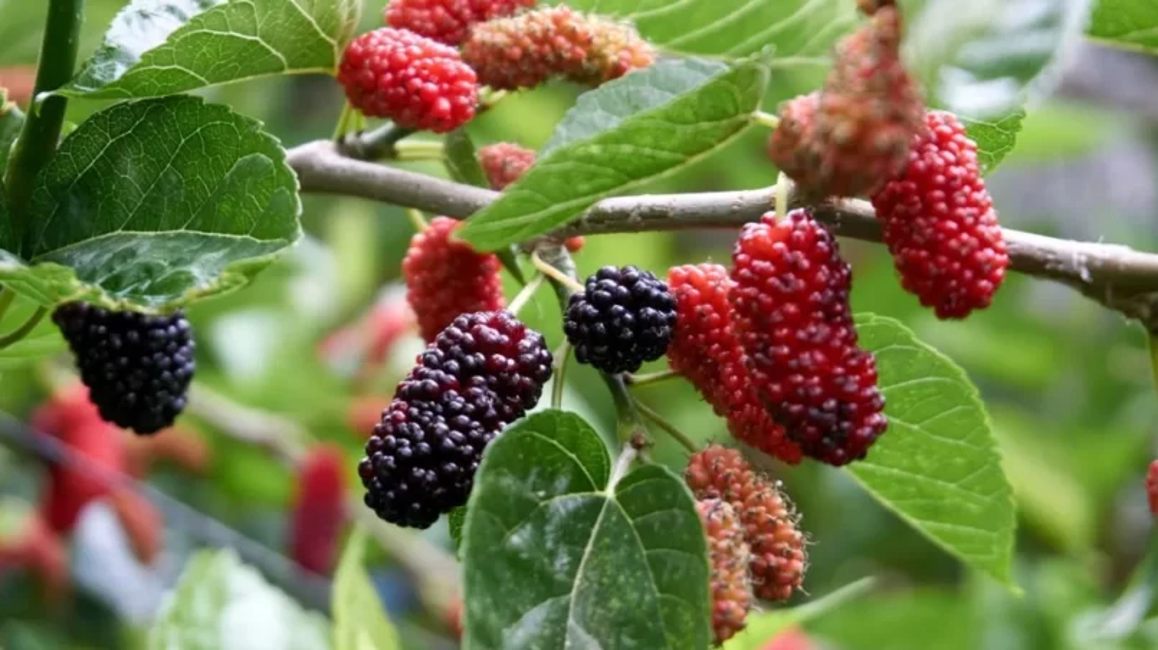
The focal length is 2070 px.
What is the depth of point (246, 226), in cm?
21.7
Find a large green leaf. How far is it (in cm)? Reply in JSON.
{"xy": [623, 144], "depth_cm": 21.3}
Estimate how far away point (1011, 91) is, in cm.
18.6
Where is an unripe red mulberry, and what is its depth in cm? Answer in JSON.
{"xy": [806, 337], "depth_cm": 21.2}
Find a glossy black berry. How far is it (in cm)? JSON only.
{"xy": [450, 416], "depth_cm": 22.1}
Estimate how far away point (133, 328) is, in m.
0.26
